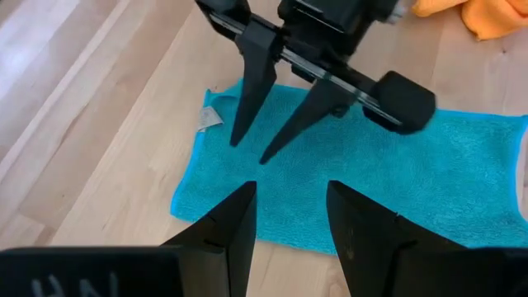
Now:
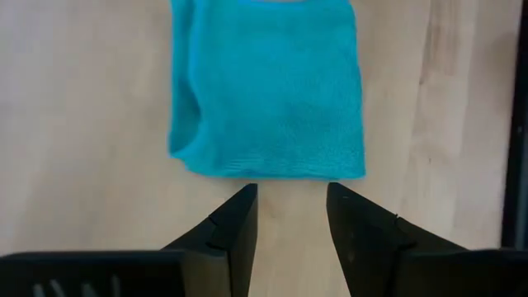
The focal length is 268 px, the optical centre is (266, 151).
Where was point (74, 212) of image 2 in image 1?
hidden
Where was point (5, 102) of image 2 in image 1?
[149, 171]
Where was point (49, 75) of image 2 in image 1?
[184, 151]
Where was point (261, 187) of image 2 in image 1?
hidden
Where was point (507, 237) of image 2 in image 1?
out of view
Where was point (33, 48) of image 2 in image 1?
[175, 129]
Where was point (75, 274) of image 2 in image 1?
on the gripper
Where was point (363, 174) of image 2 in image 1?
hidden
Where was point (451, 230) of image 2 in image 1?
out of view
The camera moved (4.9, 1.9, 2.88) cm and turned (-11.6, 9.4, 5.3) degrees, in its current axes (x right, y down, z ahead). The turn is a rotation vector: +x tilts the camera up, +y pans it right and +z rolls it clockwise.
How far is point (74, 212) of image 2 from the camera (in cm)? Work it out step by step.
In image 1: hidden, so can't triangulate
Depth by eye ≈ 19.8 cm
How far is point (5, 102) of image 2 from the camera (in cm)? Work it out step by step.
In image 1: (149, 171)
Lens distortion: small
With the camera's turn undone = (149, 171) rotated by (11.6, -9.4, -5.3) degrees = (92, 130)
Parallax in x = 92 − 5 = 87 px
Pixels from centre = 92 − 266 = -174 px
Depth = (focal length × move right − pixels from centre × move ahead) ÷ parallax = (268 × 4.9 − (-174) × 2.88) ÷ 87 = (1313.2 − (-501.12)) ÷ 87 = 1814.32 ÷ 87 = 20.9 cm
